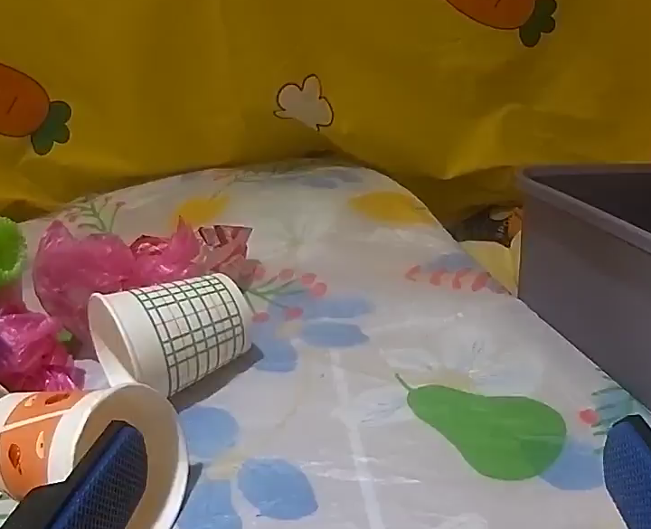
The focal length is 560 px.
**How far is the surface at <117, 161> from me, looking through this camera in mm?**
584 millimeters

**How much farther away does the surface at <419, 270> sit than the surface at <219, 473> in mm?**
150 millimeters

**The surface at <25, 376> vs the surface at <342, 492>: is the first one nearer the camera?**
no

